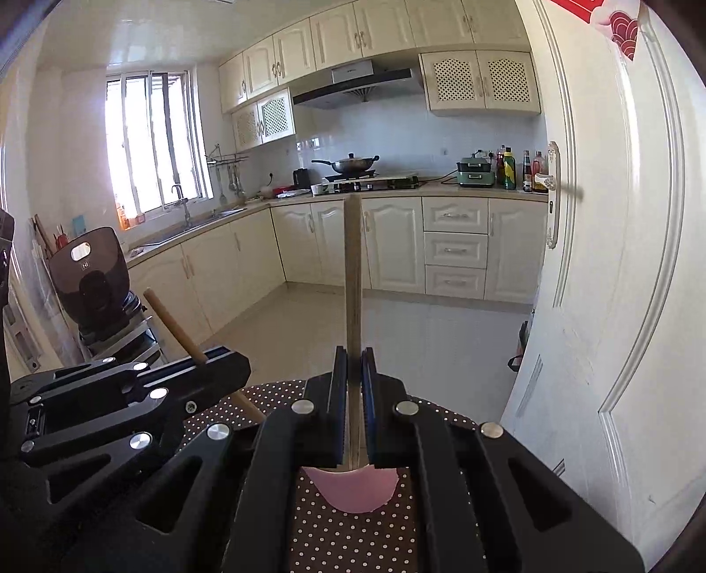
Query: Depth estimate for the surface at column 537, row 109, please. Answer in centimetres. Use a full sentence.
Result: The z-distance from the camera to the surface at column 537, row 109 is 110.3 cm.
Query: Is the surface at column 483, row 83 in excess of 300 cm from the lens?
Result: nope
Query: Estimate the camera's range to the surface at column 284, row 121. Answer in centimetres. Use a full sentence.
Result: Looking through the camera, the surface at column 284, row 121 is about 188.1 cm away.
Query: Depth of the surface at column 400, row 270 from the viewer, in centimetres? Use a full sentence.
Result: The depth of the surface at column 400, row 270 is 178.9 cm.
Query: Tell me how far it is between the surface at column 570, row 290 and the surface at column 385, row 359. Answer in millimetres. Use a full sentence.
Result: The surface at column 385, row 359 lies at a distance from the surface at column 570, row 290 of about 1048 mm.
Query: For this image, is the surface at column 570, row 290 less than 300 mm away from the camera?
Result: nope
